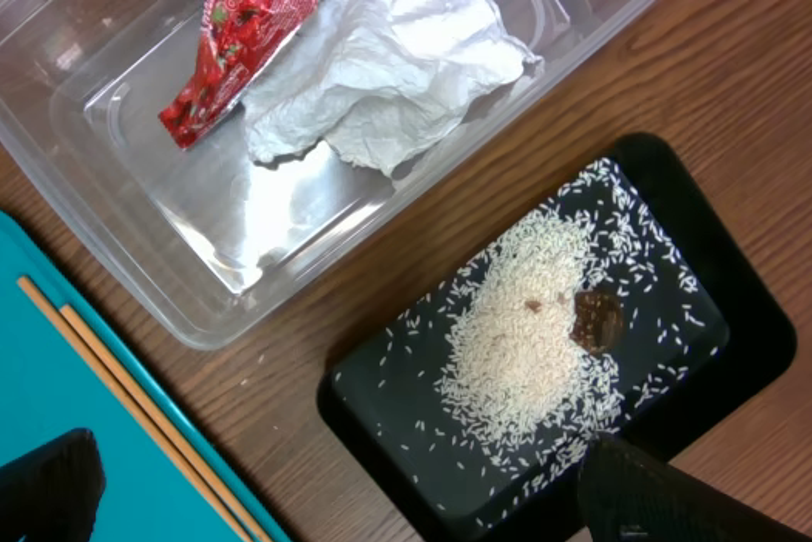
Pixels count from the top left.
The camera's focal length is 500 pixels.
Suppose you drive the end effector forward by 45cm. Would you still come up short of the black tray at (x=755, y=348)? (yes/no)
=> No
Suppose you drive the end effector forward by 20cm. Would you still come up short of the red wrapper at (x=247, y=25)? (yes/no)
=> Yes
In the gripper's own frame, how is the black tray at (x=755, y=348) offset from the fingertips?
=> 28.8cm right; 11.7cm down; 22.2cm forward
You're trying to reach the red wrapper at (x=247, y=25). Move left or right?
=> Left
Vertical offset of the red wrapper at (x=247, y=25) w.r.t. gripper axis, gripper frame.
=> 8.3cm up
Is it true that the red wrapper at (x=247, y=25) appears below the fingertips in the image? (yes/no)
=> No
